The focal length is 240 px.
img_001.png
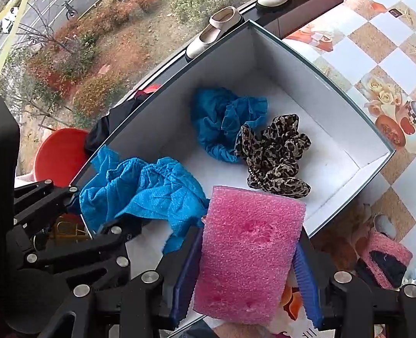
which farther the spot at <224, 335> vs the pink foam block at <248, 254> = The spot at <224, 335>
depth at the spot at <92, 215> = 0.164 m
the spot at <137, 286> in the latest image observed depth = 0.072 m
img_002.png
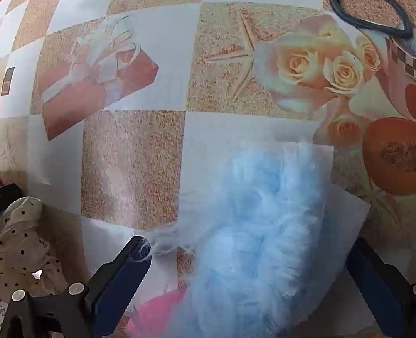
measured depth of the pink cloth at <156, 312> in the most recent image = 0.117 m
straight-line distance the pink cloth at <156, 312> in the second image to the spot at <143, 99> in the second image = 0.117 m
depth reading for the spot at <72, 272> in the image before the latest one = 0.104 m
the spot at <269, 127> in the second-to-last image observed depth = 0.261 m
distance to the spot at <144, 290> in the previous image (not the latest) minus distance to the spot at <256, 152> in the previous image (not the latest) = -0.186 m
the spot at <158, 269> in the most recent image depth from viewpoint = 0.122 m
